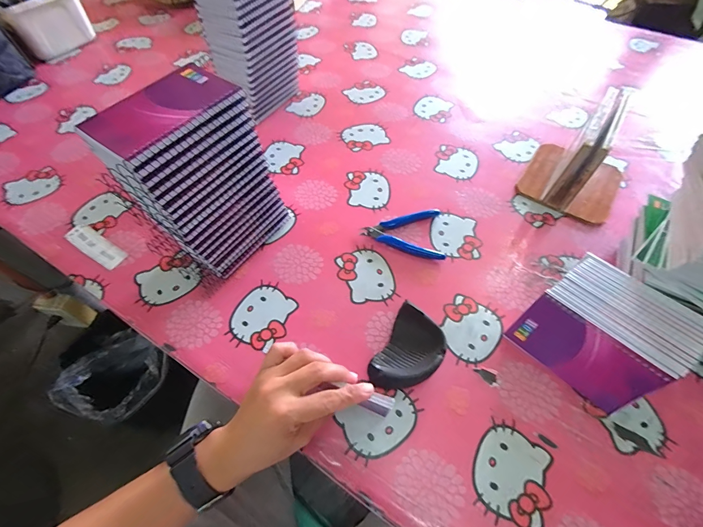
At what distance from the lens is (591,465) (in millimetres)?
331

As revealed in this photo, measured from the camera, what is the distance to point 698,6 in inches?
41.80

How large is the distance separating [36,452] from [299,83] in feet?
4.664

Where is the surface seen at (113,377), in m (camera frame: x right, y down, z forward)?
(-0.677, 0.325, 0.933)

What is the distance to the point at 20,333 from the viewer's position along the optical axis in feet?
4.164

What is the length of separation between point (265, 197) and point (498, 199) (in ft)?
1.173

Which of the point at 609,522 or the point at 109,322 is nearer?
the point at 609,522

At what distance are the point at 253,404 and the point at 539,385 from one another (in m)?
0.311

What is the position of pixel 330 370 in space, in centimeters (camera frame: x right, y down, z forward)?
(-1.8, 9.3, 28.6)

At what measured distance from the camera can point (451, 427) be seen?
351mm

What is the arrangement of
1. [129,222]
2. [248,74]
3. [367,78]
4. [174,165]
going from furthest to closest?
[367,78] → [248,74] → [129,222] → [174,165]

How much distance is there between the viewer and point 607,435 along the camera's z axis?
0.344 m

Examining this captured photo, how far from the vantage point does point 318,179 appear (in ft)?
1.779

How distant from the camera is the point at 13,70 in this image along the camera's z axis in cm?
65.8

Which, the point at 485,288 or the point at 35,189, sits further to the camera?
the point at 35,189

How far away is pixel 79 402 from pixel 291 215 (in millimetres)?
802

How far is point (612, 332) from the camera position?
329mm

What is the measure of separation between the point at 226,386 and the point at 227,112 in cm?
29.5

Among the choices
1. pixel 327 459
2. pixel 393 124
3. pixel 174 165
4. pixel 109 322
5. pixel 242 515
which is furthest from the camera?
pixel 109 322

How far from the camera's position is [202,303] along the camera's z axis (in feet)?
1.389

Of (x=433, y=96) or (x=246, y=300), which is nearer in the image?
(x=246, y=300)

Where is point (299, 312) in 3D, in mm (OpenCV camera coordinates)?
(-66, 62, 418)

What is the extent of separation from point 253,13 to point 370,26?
44.6 cm
